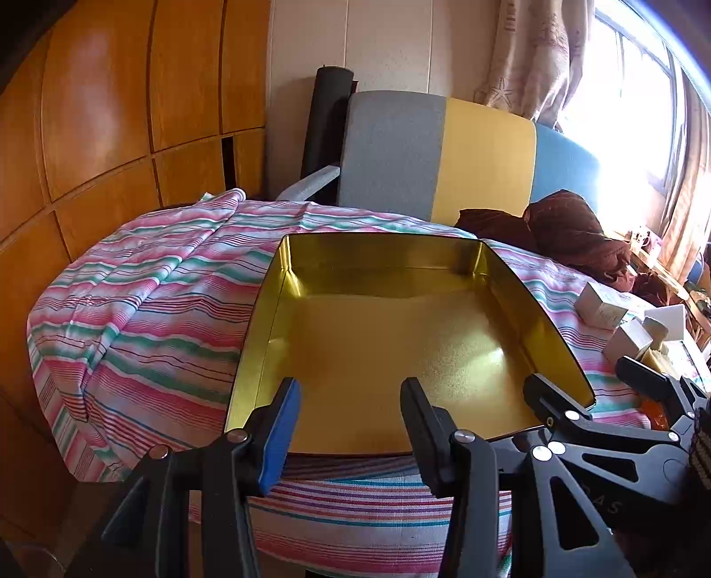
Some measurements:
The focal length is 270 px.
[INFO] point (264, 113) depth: 110 cm
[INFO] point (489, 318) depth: 30 cm
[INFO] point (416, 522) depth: 14 cm
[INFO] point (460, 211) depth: 71 cm
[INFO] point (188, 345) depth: 24 cm
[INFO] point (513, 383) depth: 23 cm
